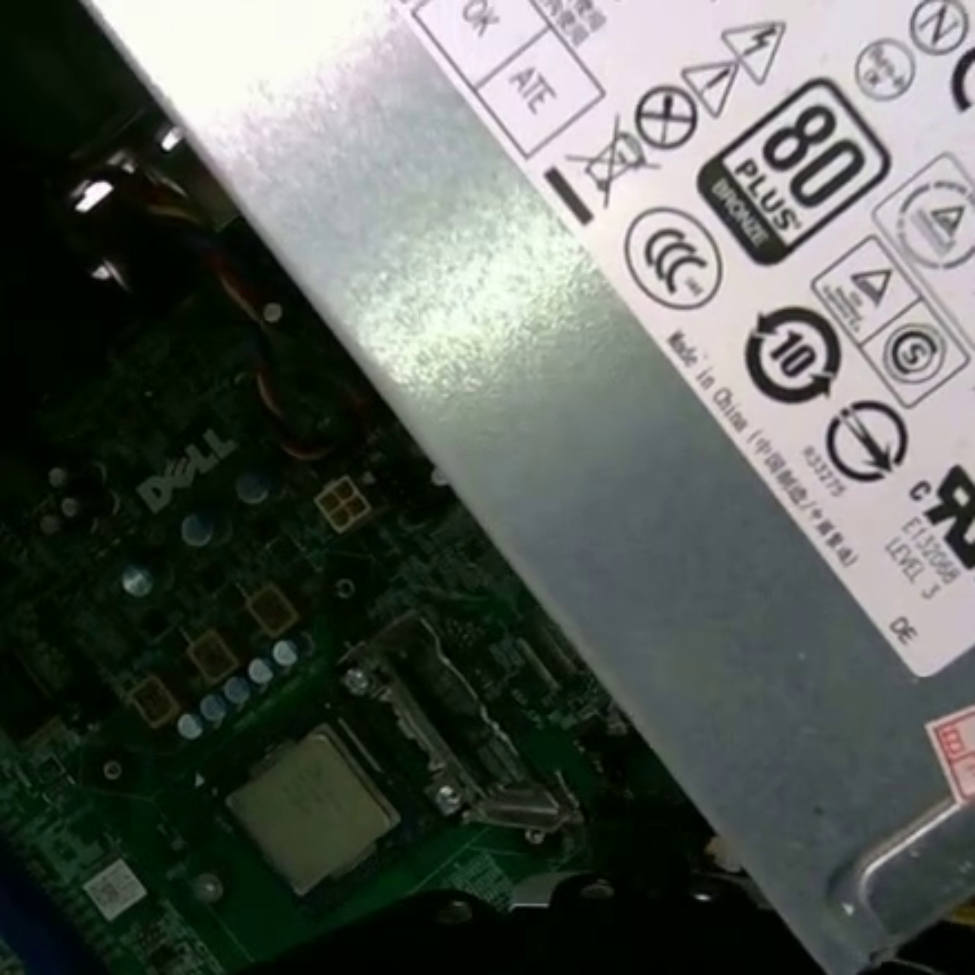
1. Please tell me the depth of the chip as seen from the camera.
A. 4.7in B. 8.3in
B.
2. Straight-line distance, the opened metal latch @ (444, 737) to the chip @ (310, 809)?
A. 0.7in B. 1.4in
B.
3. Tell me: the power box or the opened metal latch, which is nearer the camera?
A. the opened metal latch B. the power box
B.
